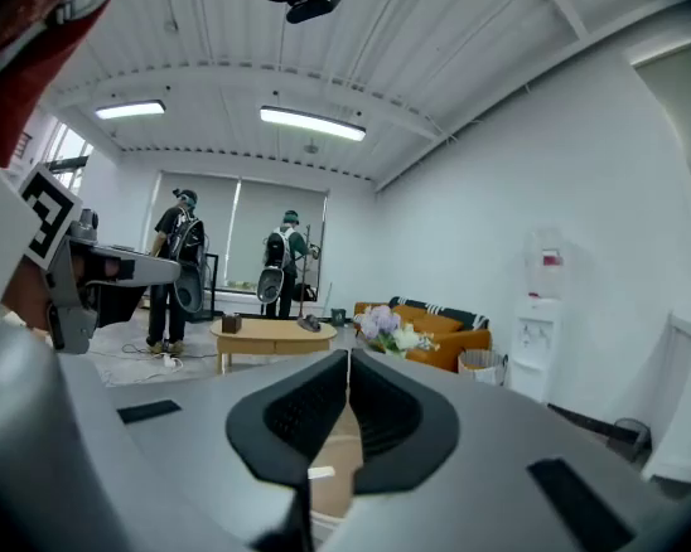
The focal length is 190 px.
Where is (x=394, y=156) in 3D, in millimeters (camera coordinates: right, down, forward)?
(817, -1998, 2775)

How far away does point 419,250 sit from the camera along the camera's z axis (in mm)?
2527

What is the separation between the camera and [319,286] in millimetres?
3650

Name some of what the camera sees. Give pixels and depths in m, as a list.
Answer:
- sofa (436, 324): 1.789 m
- flowers (389, 327): 0.613 m

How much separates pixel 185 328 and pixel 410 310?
10.128 feet

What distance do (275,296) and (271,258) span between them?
0.508 metres

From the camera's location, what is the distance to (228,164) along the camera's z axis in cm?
296.9

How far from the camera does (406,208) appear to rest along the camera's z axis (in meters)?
2.832

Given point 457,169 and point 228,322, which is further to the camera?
point 457,169

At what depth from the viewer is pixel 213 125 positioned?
2.046 m

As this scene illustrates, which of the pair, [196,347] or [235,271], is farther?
[235,271]

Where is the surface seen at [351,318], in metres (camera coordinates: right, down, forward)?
(0.111, 0.848, 3.771)

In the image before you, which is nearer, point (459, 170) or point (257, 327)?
point (257, 327)

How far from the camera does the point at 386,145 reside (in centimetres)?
249.9

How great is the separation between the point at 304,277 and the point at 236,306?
136.2 cm

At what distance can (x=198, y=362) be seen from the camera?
1.488 metres

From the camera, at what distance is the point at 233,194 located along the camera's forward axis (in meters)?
3.233

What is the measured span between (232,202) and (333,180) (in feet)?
6.768
